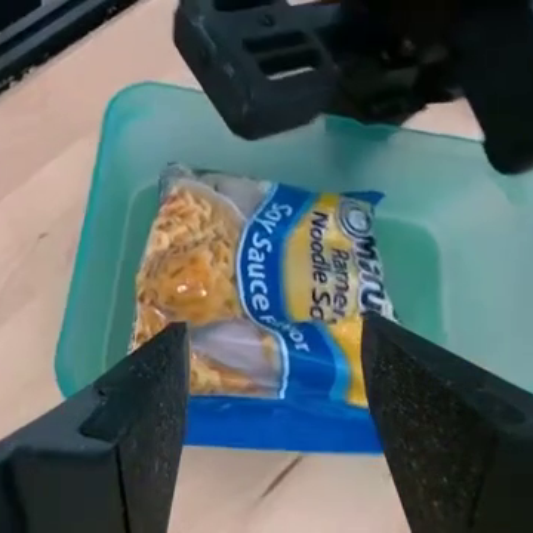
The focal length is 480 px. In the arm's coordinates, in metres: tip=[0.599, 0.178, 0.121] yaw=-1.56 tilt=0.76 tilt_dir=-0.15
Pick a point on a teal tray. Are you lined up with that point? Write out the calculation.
Teal tray: at (493, 267)
Going straight down, the gripper lands at: (207, 407)
Error right in the image ~ 0.159 m
Error up in the image ~ 0.078 m
Image right, in the arm's axes = (cos(yaw), sin(yaw)) = (cos(-1.56), sin(-1.56)) = (0.011, -1.000)
Image up, in the arm's axes = (-sin(yaw), cos(yaw)) = (1.000, 0.011)
Move = error right * image right + error up * image up = 0.159 * (0.011, -1.000) + 0.078 * (1.000, 0.011) = (0.080, -0.158) m
Target = tip + move = (0.599, 0.178) + (0.080, -0.158) = (0.679, 0.020) m
Length of the move = sqrt(0.080**2 + (-0.158)**2) = 0.177 m
Lined up (within 0.02 m)? 0.177 >= 0.02, so no
